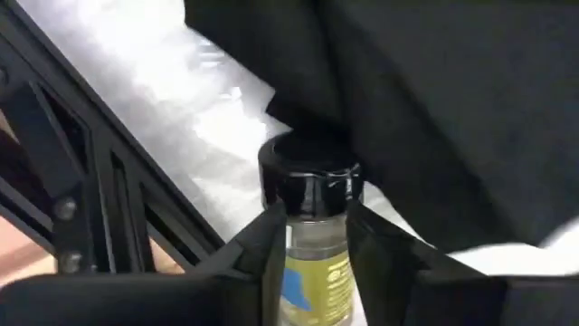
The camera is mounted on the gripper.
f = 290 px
- Pixel x=475, y=103 — depth? In millimeters, please. Roughly is fine.
- 112 millimetres
- Pixel x=145, y=196: how much farther than pixel x=555, y=127? In millimeters, please. Roughly is fine.
- 37 millimetres
- How far is pixel x=555, y=127 located from pixel x=145, y=196? In millimeters, please. Roughly is fine.
- 179 millimetres
- What's the distance from my viewpoint to pixel x=53, y=167? In millimeters, please. Roughly is fine.
- 113 millimetres
